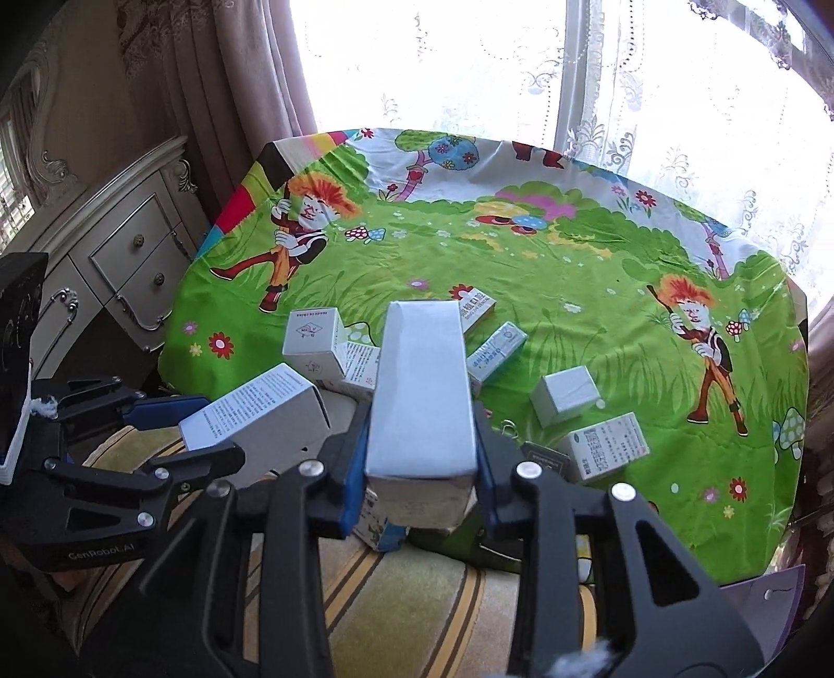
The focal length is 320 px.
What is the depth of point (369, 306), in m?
0.357
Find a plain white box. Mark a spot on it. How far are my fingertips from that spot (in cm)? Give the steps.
Where the fingertips would meet: at (424, 412), depth ≈ 12.9 cm
Plain white box: at (421, 464), depth ≈ 9.0 cm
Forward = object depth − fingertip depth = 9.0 − 12.9 = -3.9 cm
Right of the fingertips ≈ -0.1 cm
Down from the fingertips ≈ 0.6 cm
Straight-line distance = √(forward² + right² + down²) = √((-3.9)² + (-0.1)² + 0.6²) = 3.9 cm
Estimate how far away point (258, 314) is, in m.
0.356
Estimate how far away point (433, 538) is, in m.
0.203
